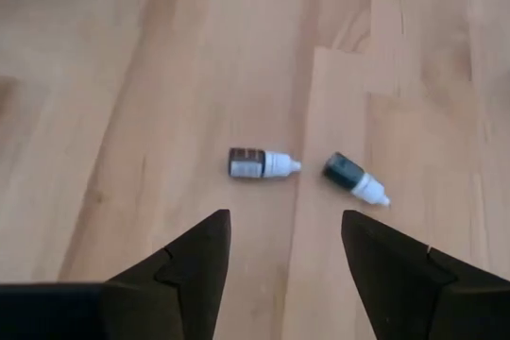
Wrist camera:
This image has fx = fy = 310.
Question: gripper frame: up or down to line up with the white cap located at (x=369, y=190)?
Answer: Shift down.

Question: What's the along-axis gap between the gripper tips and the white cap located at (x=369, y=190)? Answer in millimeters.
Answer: Approx. 97 mm.

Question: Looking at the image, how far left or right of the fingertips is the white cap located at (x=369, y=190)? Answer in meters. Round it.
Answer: Maybe 0.06 m right.

